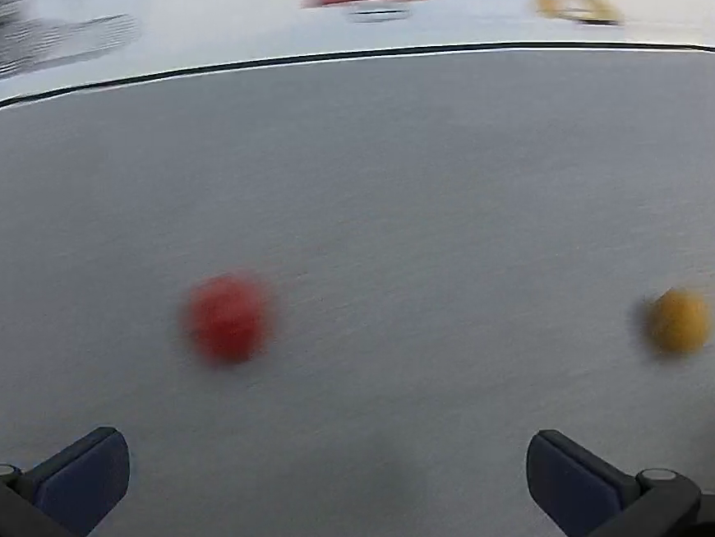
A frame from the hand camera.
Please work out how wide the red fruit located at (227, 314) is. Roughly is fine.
Close to 31 millimeters.
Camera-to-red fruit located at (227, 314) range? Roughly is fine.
222 millimeters, roughly.
